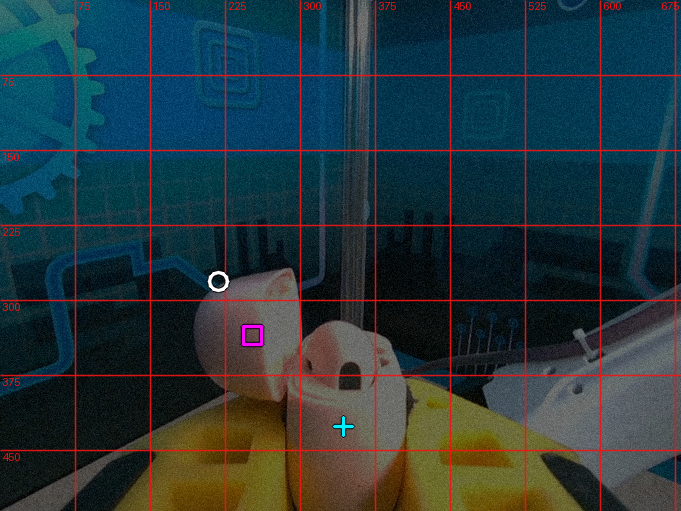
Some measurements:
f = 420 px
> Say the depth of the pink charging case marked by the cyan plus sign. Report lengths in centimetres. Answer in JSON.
{"value_cm": 6.3}
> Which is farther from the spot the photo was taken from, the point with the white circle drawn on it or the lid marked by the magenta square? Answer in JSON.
{"value": "point with the white circle drawn on it"}
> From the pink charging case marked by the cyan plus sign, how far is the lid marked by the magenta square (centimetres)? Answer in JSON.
{"value_cm": 2.1}
